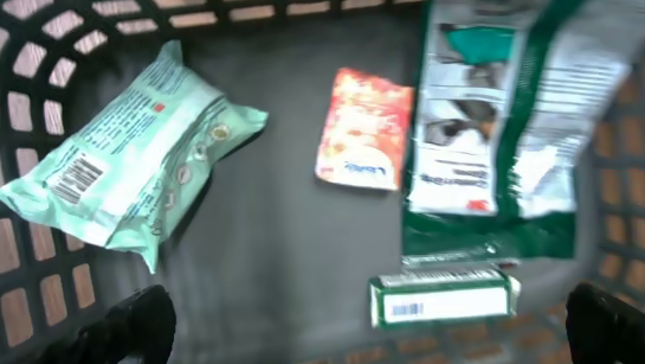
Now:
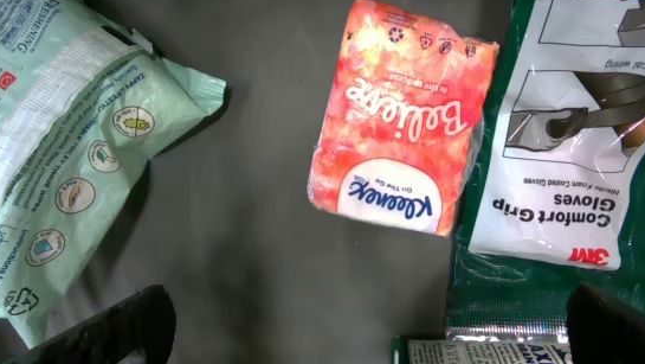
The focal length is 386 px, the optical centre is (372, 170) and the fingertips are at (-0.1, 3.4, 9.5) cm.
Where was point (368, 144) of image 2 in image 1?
[350, 138]
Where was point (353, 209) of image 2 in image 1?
[343, 176]
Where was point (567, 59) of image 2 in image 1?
[445, 93]
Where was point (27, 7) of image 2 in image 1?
[171, 72]
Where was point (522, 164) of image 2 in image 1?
[433, 152]
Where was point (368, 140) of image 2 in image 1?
[350, 136]
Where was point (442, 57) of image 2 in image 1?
[385, 93]
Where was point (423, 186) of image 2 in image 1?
[382, 160]
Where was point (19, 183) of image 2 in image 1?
[167, 158]
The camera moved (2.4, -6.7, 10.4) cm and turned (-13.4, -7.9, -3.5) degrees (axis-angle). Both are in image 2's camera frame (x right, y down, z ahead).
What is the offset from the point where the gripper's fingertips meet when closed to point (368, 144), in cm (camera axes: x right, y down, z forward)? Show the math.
Match in image 1: (350, 138)
Lens distortion: small
With the camera's turn undone = (350, 138) rotated by (13.4, 7.9, 3.5) degrees = (409, 44)
Parallax in y = 44 − 144 = -100 px
Pixels from centre = 44 − 170 = -126 px
Depth = (focal length × move down − pixels from centre × move ahead) ÷ parallax = (386 × (-6.7) − (-126) × 10.4) ÷ (-100) = (-2586.2 − (-1310.4)) ÷ (-100) = -1275.8 ÷ (-100) = 12.8 cm
Right of the camera = (x − centre x) × depth ÷ focal length = (368 − 372) × 12.8 ÷ 386 = -0.1 cm
Down from the camera = (y − centre y) × depth ÷ focal length = (144 − 170) × 12.8 ÷ 386 = -0.9 cm
From the fingertips = (right, down, depth) − fingertips = (-0.1, -0.9, 12.8) − (-0.1, 3.4, 9.5) = (0.0, -4.3, 3.3) cm
Would the fingertips close on that exact spot? no
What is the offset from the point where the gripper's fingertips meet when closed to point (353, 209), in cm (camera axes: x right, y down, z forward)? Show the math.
Match in image 1: (343, 176)
Lens distortion: small
With the camera's turn undone = (343, 176) rotated by (13.4, 7.9, 3.5) degrees = (399, 84)
Parallax in y = 84 − 209 = -125 px
Pixels from centre = 84 − 170 = -86 px
Depth = (focal length × move down − pixels from centre × move ahead) ÷ parallax = (386 × (-6.7) − (-86) × 10.4) ÷ (-125) = (-2586.2 − (-894.4)) ÷ (-125) = -1691.8 ÷ (-125) = 13.5 cm
Right of the camera = (x − centre x) × depth ÷ focal length = (353 − 372) × 13.5 ÷ 386 = -0.7 cm
Down from the camera = (y − centre y) × depth ÷ focal length = (209 − 170) × 13.5 ÷ 386 = 1.4 cm
From the fingertips = (right, down, depth) − fingertips = (-0.7, 1.4, 13.5) − (-0.1, 3.4, 9.5) = (-0.6, -2.0, 4.0) cm
Would the fingertips close on that exact spot? no
